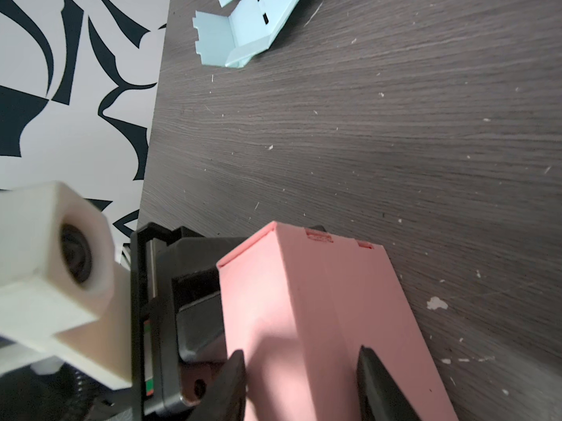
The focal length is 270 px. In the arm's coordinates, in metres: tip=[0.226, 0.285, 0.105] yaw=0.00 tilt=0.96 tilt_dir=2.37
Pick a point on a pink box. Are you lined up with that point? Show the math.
Pink box: pixel (314, 298)
Spot straight below the gripper: (308, 361)
Offset right in the image ~ 0.003 m
Offset up in the image ~ 0.021 m
Image right, in the arm's axes = (cos(yaw), sin(yaw)) = (cos(0.00), sin(0.00)) = (1.000, 0.000)
Image up, in the arm's axes = (-sin(yaw), cos(yaw)) = (0.000, 1.000)
Move = offset right * image right + offset up * image up = 0.003 * (1.000, 0.000) + 0.021 * (0.000, 1.000) = (0.003, 0.021) m
Target = tip + move = (0.226, 0.285) + (0.003, 0.021) = (0.229, 0.306) m
Distance to move = sqrt(0.003**2 + 0.021**2) = 0.021 m
Lined up (within 0.02 m)? 0.021 >= 0.02, so no
